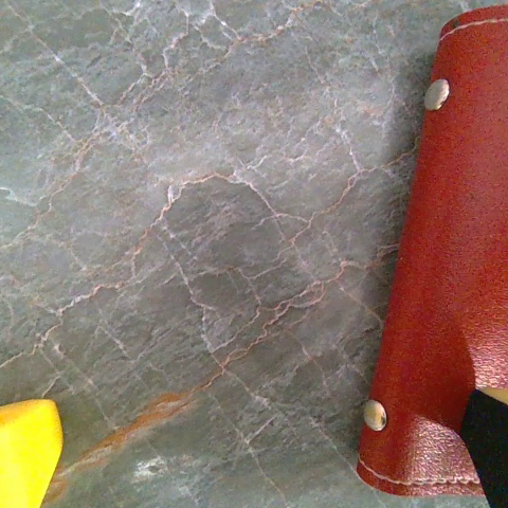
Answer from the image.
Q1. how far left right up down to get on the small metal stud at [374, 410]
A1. right 2.6 centimeters / down 0.1 centimeters

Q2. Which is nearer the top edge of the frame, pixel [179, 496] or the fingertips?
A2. the fingertips

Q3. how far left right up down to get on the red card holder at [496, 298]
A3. right 4.9 centimeters / up 2.6 centimeters

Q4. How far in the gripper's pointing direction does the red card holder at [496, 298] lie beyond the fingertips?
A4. around 0.5 centimeters

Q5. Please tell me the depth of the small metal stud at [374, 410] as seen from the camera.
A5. around 9.5 centimeters

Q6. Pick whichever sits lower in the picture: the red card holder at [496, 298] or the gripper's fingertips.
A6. the gripper's fingertips

